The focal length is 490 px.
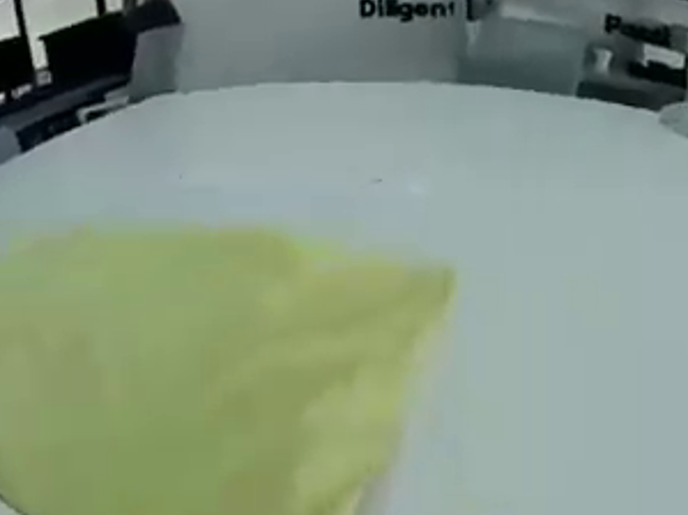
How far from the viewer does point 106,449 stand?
0.535 ft

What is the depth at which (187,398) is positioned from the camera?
18.7 cm

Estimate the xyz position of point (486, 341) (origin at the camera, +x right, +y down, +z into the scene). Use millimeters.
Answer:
(69, 39, 225)

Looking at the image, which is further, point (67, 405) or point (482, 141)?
point (482, 141)

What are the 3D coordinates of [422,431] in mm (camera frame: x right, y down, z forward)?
(31, 66, 178)

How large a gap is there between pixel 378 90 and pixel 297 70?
193.5cm

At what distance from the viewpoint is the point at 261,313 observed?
0.786 feet

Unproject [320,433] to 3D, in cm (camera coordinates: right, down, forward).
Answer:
(-0.8, 6.5, 17.2)

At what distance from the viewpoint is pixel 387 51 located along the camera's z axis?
2.472m

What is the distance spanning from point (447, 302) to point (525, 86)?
1.696 m

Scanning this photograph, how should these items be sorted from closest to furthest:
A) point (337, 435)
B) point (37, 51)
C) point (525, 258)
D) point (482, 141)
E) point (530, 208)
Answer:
point (337, 435), point (525, 258), point (530, 208), point (482, 141), point (37, 51)

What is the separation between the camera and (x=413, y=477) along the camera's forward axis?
0.159 meters

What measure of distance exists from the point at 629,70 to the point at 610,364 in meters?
2.152

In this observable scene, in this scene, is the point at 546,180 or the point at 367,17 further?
the point at 367,17

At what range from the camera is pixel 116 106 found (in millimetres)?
2153

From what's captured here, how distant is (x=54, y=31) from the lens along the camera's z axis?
305.0 centimetres

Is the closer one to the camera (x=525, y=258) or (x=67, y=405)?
(x=67, y=405)

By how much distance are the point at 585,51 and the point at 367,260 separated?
67.35 inches

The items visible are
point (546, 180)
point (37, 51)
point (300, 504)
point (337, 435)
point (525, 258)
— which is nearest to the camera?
point (300, 504)

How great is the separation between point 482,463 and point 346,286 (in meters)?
0.127

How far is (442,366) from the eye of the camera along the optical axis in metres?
0.210

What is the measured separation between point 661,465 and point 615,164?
40.7 centimetres

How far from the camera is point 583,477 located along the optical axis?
15.1 centimetres
